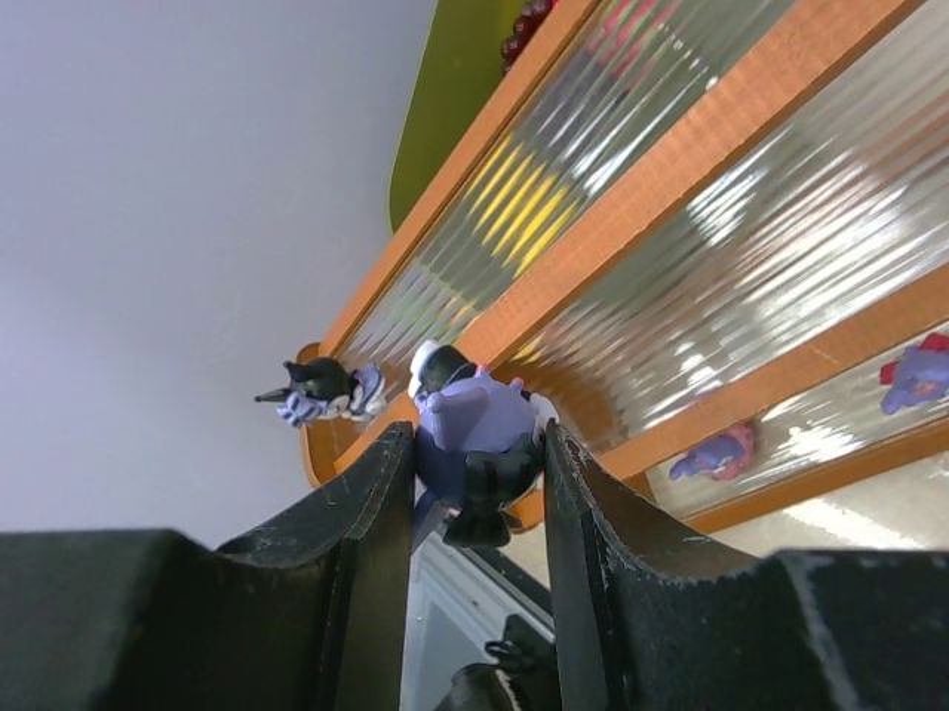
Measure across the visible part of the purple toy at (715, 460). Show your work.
Real span ≈ 5.7 cm
Endpoints: (685, 476), (754, 442)
Span in pixels = √((754 - 685)² + (476 - 442)²) = 77 px
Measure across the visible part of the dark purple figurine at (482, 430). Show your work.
Real span ≈ 4.2 cm
Endpoints: (481, 368), (486, 545)
Span in pixels = √((486 - 481)² + (545 - 368)²) = 177 px
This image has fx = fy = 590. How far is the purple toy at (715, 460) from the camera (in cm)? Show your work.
Distance from the camera = focal length × real span / span in pixels = 590 × 5.7 / 77 = 43.7 cm
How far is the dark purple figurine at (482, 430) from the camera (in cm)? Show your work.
Distance from the camera = focal length × real span / span in pixels = 590 × 4.2 / 177 = 14.0 cm
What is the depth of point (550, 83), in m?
0.227
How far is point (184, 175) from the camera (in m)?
0.545
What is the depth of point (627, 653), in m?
0.064
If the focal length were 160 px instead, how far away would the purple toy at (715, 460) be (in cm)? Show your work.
Distance from the camera = focal length × real span / span in pixels = 160 × 5.7 / 77 = 11.8 cm
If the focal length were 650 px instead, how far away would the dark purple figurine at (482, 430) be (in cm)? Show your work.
Distance from the camera = focal length × real span / span in pixels = 650 × 4.2 / 177 = 15.4 cm
